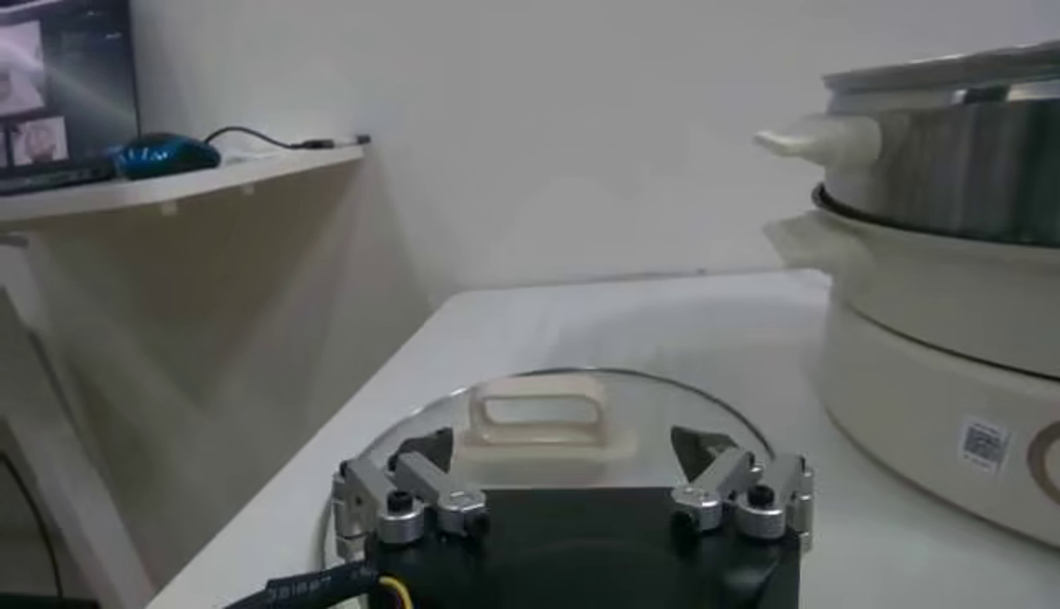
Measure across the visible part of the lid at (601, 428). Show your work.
Real size ≈ 26.9 cm
Opposite edges: (393, 428), (754, 428)
Size in pixels = 754 - 393 = 361 px
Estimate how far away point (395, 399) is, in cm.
48.2
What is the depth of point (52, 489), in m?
0.832
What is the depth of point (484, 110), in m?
0.671
